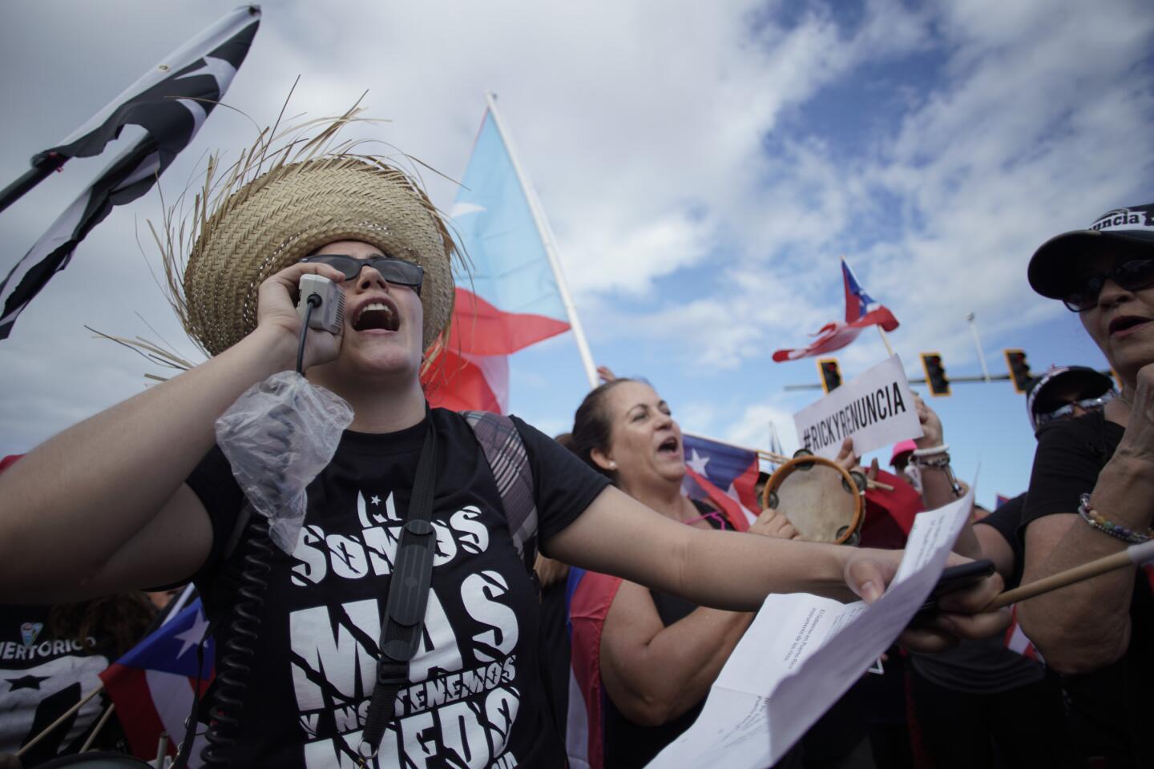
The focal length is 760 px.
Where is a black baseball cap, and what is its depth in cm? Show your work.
Pixel: (1061, 384)
Edges: (1026, 401), (1107, 375)
Apparent span = √((1107 - 1026)² + (401 - 375)²) = 85 px
True span ≈ 19.1 cm
Depth = focal length × true span / apparent span = 760 × 19.1 / 85 = 170.8 cm
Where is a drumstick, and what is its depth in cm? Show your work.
Pixel: (59, 721)
Edges: (16, 756), (102, 684)
Apparent span = √((102 - 16)² + (756 - 684)²) = 112 px
True span ≈ 18.7 cm
Depth = focal length × true span / apparent span = 760 × 18.7 / 112 = 126.9 cm
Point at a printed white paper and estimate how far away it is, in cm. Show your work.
Pixel: (861, 412)
Edges: (797, 440), (912, 393)
Apparent span = √((912 - 797)² + (440 - 393)²) = 124 px
True span ≈ 27.7 cm
Depth = focal length × true span / apparent span = 760 × 27.7 / 124 = 169.8 cm
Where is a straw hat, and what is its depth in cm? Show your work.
Pixel: (298, 231)
Edges: (167, 260), (432, 205)
Apparent span = √((432 - 167)² + (260 - 205)²) = 271 px
True span ≈ 35.3 cm
Depth = focal length × true span / apparent span = 760 × 35.3 / 271 = 99.0 cm
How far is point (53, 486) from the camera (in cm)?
60.0
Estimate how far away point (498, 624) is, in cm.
78.3
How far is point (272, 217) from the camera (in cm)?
94.8
